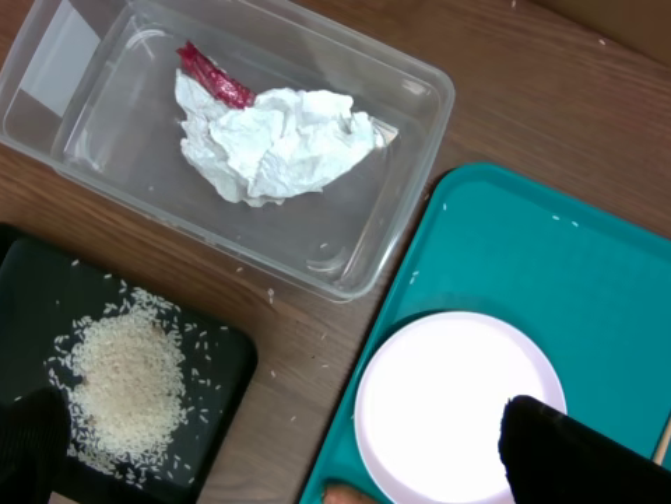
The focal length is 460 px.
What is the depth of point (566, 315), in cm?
42.2
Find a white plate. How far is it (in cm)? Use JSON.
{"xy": [457, 363], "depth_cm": 41.6}
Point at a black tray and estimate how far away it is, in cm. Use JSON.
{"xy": [23, 291], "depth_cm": 42.3}
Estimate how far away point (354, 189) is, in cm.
43.0
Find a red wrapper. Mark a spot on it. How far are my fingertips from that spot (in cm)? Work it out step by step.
Where the fingertips would meet: at (282, 414), depth ≈ 9.5 cm
Red wrapper: at (224, 88), depth ≈ 39.1 cm
Forward = object depth − fingertip depth = 39.1 − 9.5 = 29.6 cm
Right of the fingertips ≈ -5.3 cm
Down from the fingertips ≈ -17.5 cm
Distance = √(forward² + right² + down²) = √(29.6² + (-5.3)² + (-17.5)²) = 34.8 cm
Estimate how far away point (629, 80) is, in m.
0.442
